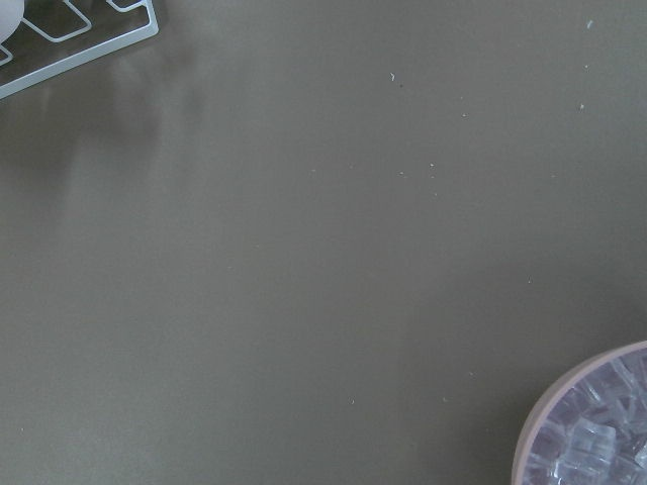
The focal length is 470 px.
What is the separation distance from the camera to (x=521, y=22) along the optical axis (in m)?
0.39

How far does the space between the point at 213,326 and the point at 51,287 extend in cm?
15.9

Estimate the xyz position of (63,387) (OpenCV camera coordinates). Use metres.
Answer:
(-0.230, 0.125, 0.413)

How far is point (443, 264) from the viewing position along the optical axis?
0.38 meters

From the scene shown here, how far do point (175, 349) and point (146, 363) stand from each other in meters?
0.03

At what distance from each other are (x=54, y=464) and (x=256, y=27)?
1.396 ft

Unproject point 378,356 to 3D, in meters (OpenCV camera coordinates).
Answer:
(0.044, 0.089, 0.377)

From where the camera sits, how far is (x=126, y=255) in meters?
0.42

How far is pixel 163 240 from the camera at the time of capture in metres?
0.42

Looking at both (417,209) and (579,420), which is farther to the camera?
(417,209)

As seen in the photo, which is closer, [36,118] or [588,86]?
[588,86]

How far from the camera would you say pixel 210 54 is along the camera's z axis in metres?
0.43

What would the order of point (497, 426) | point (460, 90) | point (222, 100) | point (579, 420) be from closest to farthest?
point (579, 420) → point (497, 426) → point (460, 90) → point (222, 100)

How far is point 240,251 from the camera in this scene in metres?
0.40

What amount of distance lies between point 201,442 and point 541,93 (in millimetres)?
400

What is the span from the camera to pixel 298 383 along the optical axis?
0.38m

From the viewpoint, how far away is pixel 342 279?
15.30 inches

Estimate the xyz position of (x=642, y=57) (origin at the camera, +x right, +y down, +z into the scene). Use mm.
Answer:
(256, -152, 375)

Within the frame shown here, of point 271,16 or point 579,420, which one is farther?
point 271,16

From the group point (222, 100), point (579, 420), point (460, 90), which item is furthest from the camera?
point (222, 100)

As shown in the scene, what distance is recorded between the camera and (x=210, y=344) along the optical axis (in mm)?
398

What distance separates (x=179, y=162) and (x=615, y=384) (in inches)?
14.60

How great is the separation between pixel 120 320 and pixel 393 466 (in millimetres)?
260
